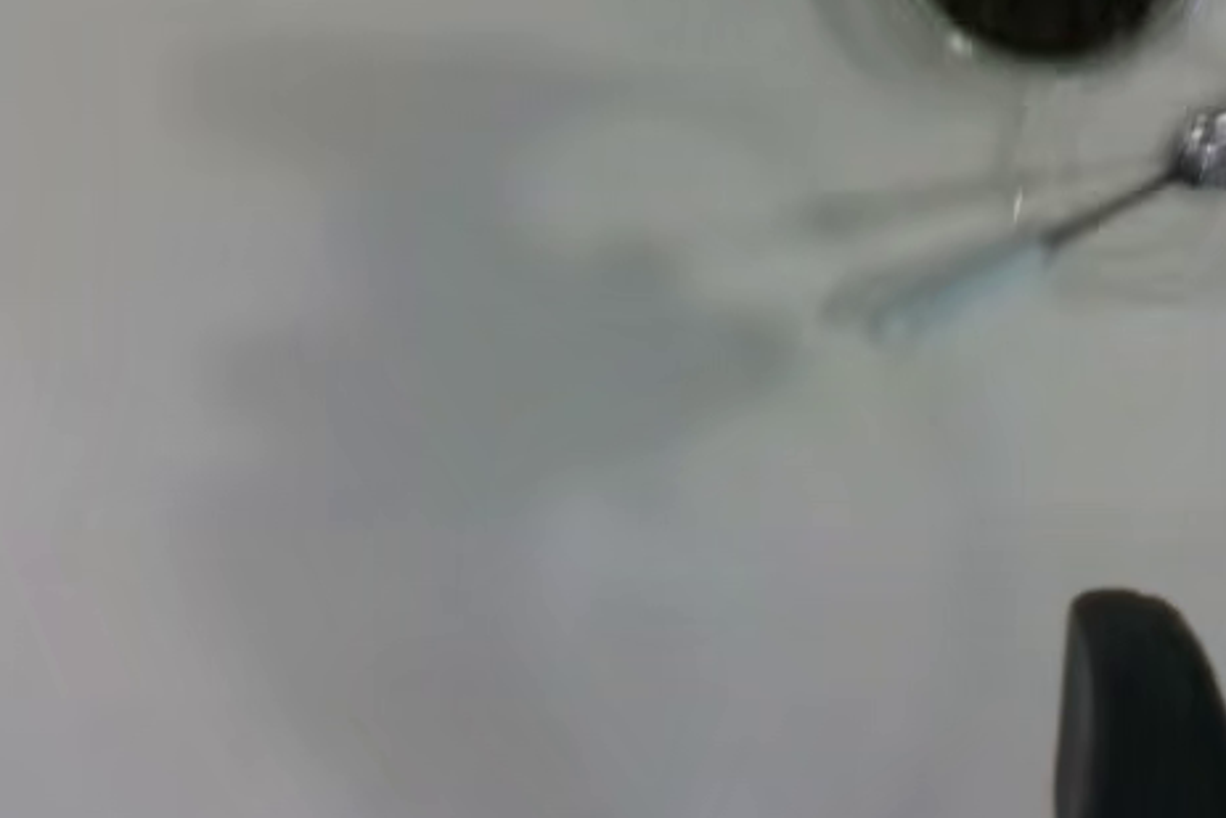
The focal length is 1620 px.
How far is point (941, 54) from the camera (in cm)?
49.1
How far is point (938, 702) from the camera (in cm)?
50.9
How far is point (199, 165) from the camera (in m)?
0.47
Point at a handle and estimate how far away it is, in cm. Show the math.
Location: (909, 303)
Opposite edges: (853, 321), (1049, 257)
Size in pixels = √((1049 − 853)² + (321 − 257)²) = 206 px
True size ≈ 6.4 cm
Distance = focal length × true size ÷ size in pixels = 1620 × 6.4 ÷ 206 = 50.3 cm
